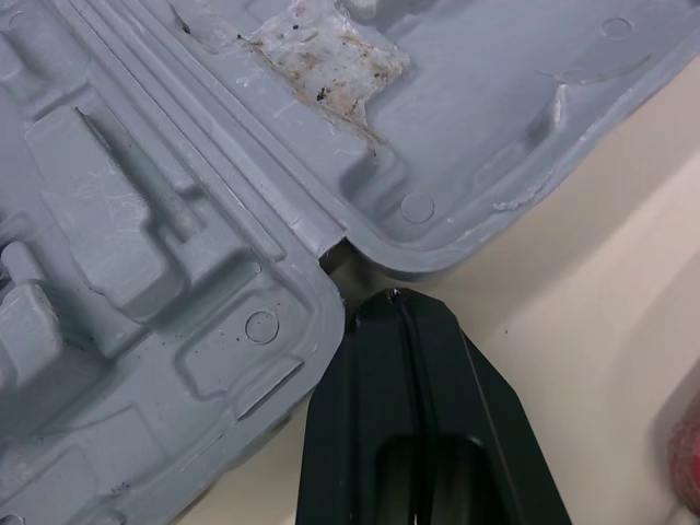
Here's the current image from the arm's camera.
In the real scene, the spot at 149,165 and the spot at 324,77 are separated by 55 mm, point to point.
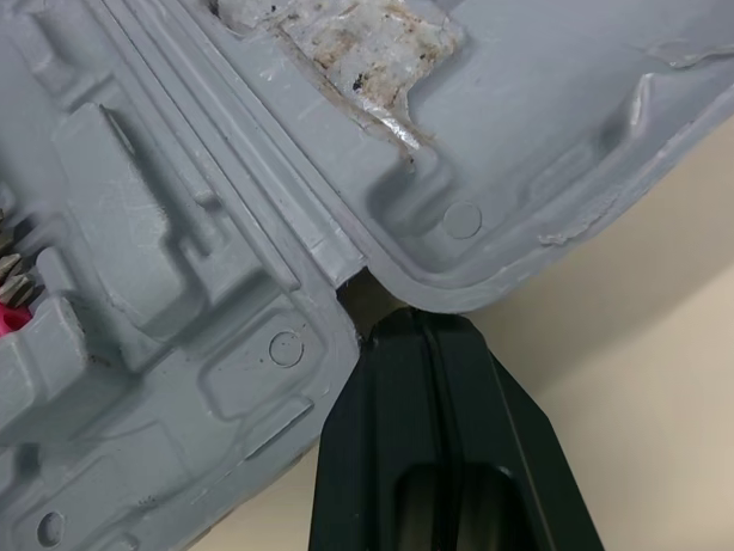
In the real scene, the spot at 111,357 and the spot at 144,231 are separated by 30 mm, point to point.
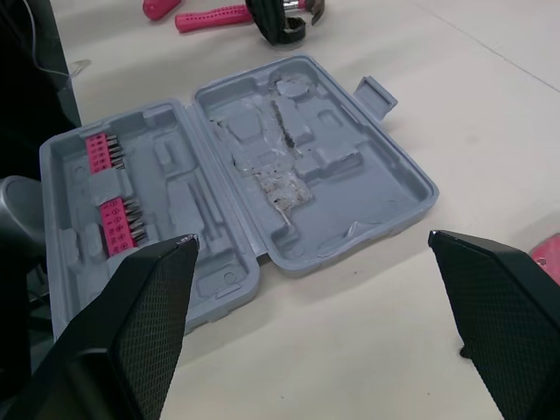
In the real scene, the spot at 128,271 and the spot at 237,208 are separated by 170 mm, point to point.
